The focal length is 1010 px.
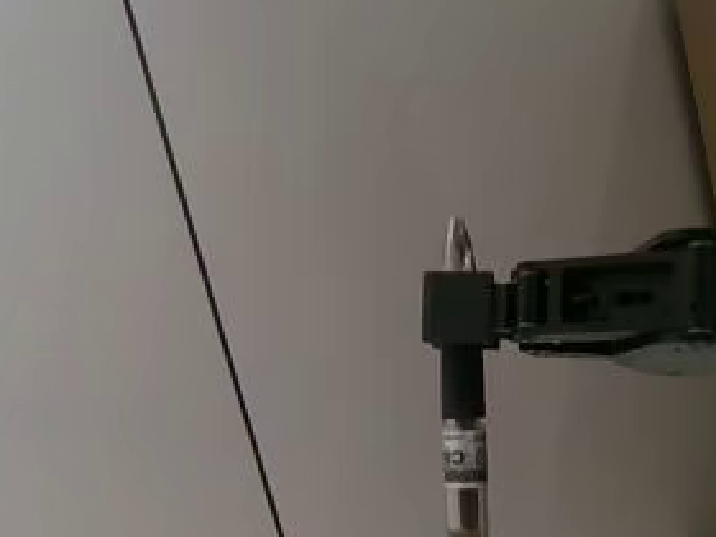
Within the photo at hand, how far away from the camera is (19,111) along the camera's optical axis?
484 mm

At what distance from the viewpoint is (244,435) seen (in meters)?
0.545

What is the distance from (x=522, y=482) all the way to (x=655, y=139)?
35.6 centimetres

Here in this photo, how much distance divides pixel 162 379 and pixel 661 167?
55.2 cm

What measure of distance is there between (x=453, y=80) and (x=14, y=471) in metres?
0.408

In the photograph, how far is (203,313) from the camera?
1.769ft

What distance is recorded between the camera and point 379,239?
2.103 feet

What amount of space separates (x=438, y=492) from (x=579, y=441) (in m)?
0.166

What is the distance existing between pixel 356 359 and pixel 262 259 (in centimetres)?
8.9

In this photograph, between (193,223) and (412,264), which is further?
(412,264)

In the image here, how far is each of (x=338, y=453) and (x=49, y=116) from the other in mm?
247

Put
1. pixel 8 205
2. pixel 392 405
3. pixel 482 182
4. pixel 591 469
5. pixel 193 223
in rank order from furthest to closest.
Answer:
pixel 591 469, pixel 482 182, pixel 392 405, pixel 193 223, pixel 8 205

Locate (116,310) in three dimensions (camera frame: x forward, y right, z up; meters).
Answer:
(0.503, -0.120, -0.022)

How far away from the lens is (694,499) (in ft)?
2.867

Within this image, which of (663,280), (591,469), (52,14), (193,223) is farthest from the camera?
(591,469)

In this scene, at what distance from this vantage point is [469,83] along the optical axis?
2.373 feet

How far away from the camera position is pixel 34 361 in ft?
1.533

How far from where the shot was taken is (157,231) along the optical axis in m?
0.528

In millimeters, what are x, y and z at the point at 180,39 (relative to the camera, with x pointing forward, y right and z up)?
(554, -95, 121)

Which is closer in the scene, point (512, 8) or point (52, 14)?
point (52, 14)

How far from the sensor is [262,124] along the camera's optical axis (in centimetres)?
58.7

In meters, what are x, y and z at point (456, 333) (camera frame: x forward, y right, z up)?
(0.249, 0.024, -0.016)

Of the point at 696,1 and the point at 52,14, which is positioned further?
the point at 696,1
